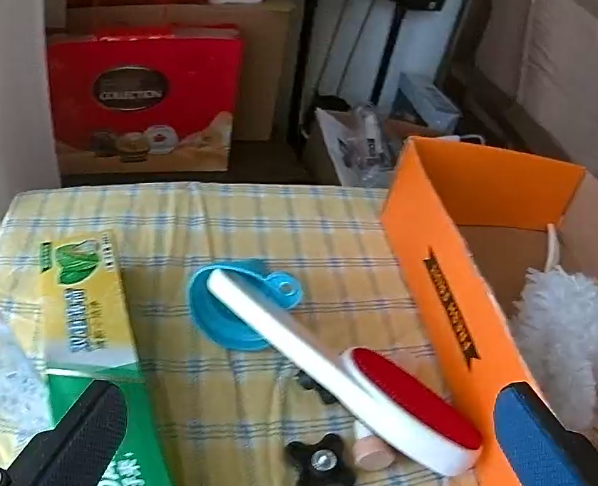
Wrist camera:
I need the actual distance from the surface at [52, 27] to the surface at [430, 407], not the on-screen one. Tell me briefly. Somewhere around 0.697 meters.
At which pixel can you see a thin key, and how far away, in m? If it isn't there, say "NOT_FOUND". NOT_FOUND
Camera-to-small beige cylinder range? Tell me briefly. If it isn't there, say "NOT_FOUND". I'd estimate 0.227 meters.
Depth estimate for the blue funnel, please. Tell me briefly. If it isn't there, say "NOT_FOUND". About 0.292 meters.
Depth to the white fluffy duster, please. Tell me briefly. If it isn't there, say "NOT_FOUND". 0.255 meters or so.
